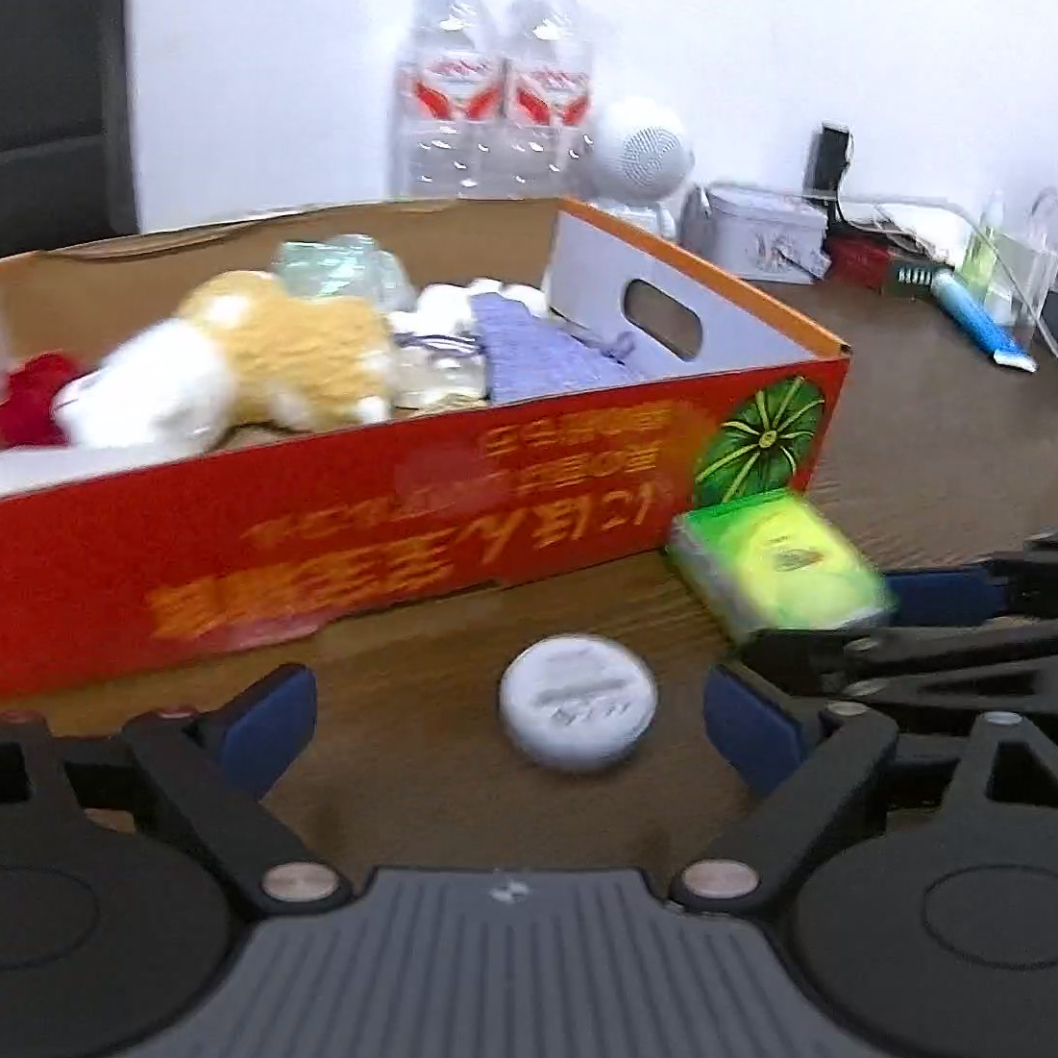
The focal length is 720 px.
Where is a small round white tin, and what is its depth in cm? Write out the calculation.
Pixel: (578, 701)
Edge pixels: (499, 688), (653, 719)
Size in the image = √((653 - 499)² + (719 - 688)²) = 157 px
Real size ≈ 4.1 cm
Distance from the camera = focal length × real size / size in the image = 720 × 4.1 / 157 = 18.8 cm
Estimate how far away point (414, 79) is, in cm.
38.8
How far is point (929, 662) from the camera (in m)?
0.13
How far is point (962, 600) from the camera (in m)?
0.20
